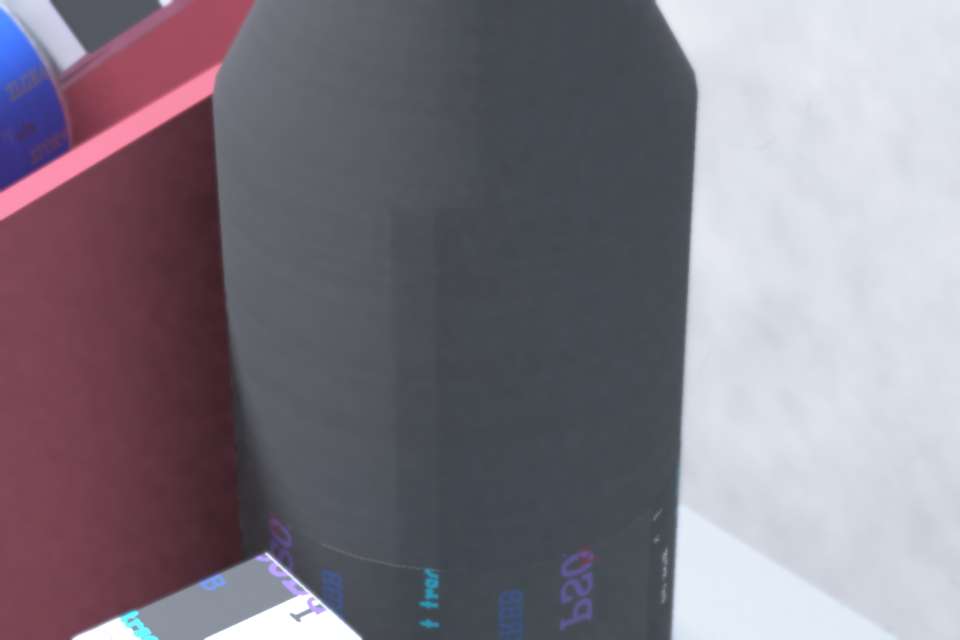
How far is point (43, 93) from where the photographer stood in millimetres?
555

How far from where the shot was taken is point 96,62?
616 mm

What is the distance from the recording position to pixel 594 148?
44.7cm

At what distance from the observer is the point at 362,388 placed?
0.465 metres

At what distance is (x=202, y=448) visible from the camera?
0.537 m

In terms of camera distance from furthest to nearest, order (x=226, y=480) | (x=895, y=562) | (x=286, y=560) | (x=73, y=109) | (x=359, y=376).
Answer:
1. (x=895, y=562)
2. (x=73, y=109)
3. (x=226, y=480)
4. (x=286, y=560)
5. (x=359, y=376)

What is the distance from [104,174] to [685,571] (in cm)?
29.4

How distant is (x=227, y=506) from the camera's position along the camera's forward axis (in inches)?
21.72

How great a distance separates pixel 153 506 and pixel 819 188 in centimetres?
55.8

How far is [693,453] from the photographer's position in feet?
3.831

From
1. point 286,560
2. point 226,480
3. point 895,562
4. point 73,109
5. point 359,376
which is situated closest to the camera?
point 359,376

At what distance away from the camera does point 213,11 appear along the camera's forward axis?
70.4 centimetres

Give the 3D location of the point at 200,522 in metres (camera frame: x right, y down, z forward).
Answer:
(-0.058, 0.042, 0.545)

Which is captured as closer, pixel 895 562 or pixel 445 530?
pixel 445 530

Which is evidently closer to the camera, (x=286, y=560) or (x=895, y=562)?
(x=286, y=560)

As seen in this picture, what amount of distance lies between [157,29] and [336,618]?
13.16 inches

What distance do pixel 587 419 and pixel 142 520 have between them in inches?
4.13

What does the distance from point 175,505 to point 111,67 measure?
0.768 ft

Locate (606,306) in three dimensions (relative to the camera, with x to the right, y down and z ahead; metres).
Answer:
(0.022, -0.002, 0.463)

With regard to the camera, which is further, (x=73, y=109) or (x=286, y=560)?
(x=73, y=109)

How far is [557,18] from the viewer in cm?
44.3

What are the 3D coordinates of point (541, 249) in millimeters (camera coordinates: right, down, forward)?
(10, -12, 449)

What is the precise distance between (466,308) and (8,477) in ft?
0.318
